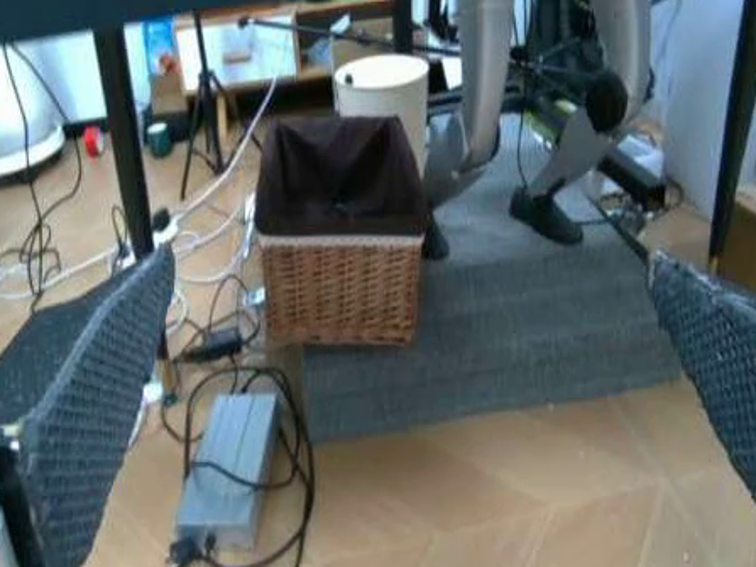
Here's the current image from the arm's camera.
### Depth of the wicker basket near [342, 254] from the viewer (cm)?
About 101.0 centimetres

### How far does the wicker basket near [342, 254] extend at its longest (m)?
About 0.291 metres

